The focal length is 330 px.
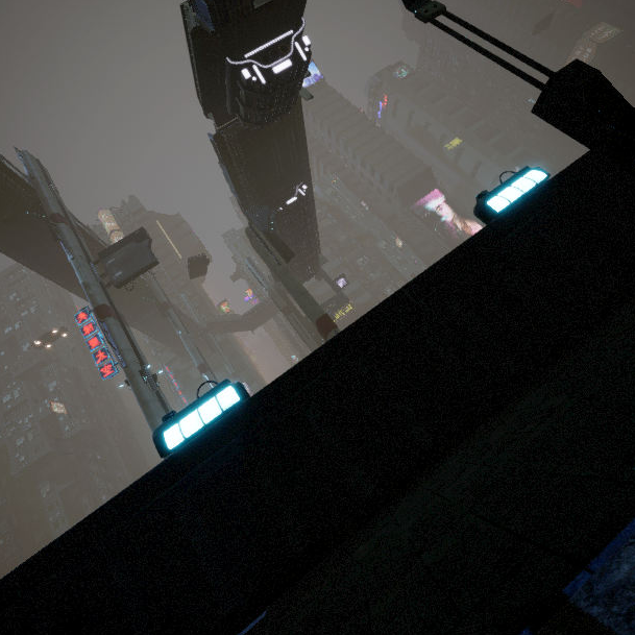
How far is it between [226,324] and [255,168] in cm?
3828

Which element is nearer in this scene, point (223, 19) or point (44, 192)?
point (223, 19)

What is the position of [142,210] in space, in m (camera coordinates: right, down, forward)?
(-40.06, -24.61, 75.98)

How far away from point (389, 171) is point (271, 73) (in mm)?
60995

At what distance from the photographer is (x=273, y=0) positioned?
11.5 metres

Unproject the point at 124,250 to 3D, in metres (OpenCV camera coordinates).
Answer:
(-13.65, -4.73, 23.53)

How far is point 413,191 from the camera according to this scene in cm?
6823

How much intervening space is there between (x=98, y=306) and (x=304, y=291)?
12.8 meters

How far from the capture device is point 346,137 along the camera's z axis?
73.1m

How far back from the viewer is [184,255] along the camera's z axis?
74.2 meters

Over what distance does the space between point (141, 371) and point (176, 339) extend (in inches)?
1413

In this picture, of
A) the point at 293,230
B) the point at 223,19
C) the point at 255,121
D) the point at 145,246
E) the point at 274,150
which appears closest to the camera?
the point at 223,19

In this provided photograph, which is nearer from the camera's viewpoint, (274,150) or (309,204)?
(274,150)

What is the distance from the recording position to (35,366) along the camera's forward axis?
6500 cm

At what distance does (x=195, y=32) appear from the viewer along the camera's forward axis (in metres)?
11.6

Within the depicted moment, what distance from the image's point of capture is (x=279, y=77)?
13.6 m

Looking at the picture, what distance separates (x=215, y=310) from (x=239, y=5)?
224ft

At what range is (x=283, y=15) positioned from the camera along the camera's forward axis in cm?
1326

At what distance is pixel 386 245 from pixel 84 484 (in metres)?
71.2

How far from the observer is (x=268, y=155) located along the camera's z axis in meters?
20.8

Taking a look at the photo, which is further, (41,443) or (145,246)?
(41,443)

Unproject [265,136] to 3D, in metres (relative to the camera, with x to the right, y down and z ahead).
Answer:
(-3.06, -10.73, 19.60)

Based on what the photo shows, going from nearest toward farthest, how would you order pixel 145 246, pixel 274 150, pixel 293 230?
pixel 274 150 → pixel 145 246 → pixel 293 230
